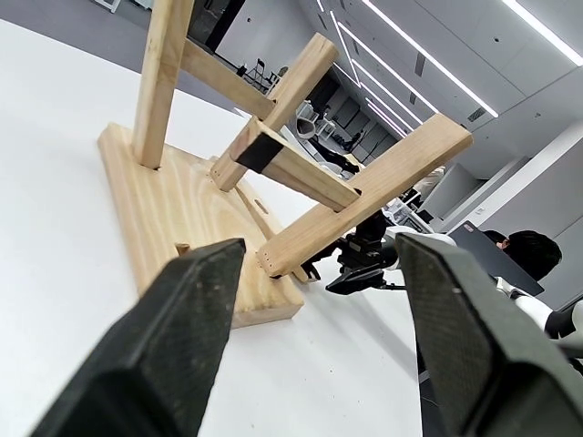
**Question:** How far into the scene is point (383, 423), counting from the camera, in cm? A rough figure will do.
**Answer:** 27 cm.

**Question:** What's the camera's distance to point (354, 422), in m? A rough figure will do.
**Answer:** 0.25 m.

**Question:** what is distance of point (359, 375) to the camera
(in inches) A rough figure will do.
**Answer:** 12 in.

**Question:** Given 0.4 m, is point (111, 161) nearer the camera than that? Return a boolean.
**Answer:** True

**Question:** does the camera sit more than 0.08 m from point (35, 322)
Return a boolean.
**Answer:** True

